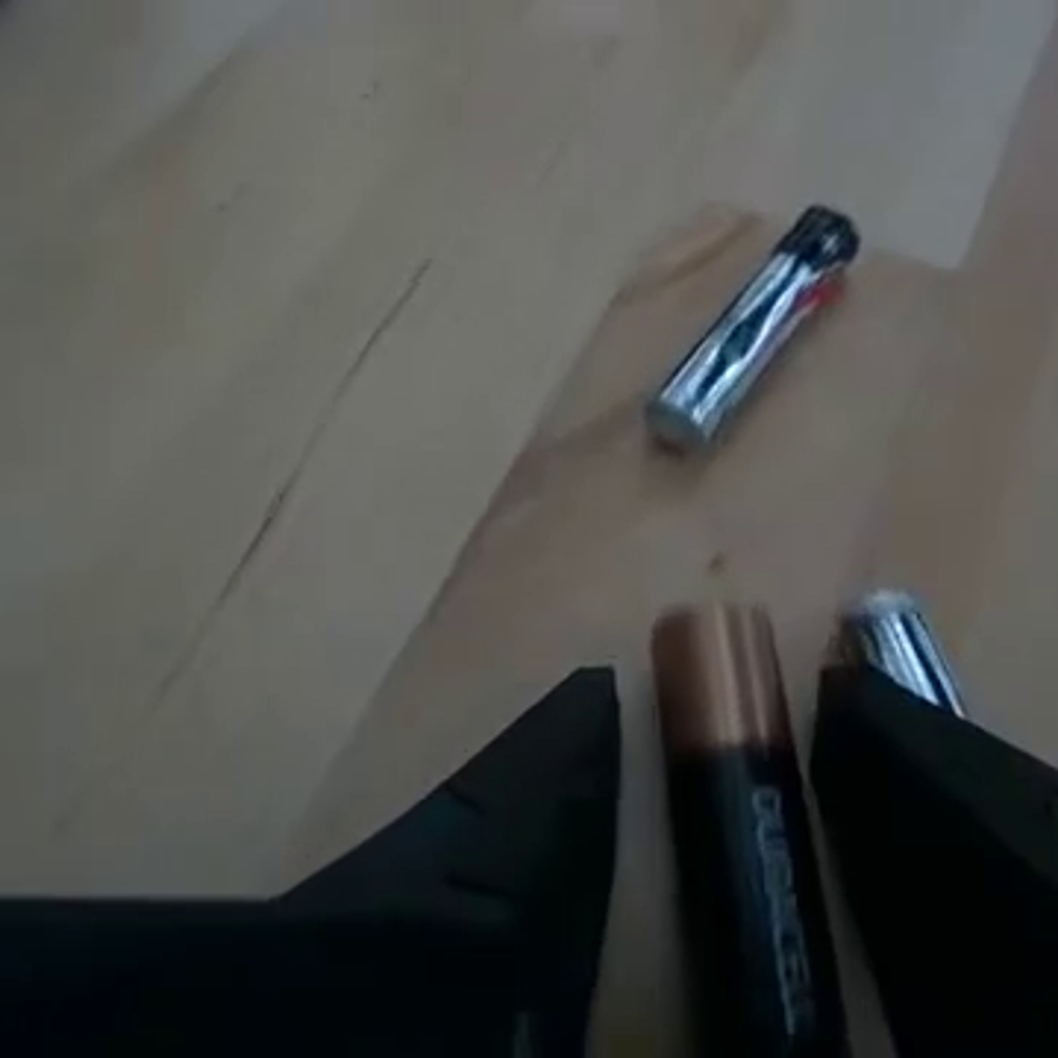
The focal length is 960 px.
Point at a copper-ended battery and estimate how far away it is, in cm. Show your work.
Location: (762, 959)
Endpoints: (673, 844), (809, 823)
Apparent span = √((809 - 673)² + (844 - 823)²) = 138 px
Physical span ≈ 1.3 cm
Depth = focal length · physical span / apparent span = 960 · 1.3 / 138 = 9.0 cm
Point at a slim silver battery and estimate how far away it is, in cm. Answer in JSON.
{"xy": [789, 292], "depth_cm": 13.0}
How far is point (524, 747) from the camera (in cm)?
8.2
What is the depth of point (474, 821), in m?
0.069
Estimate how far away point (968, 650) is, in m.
0.112
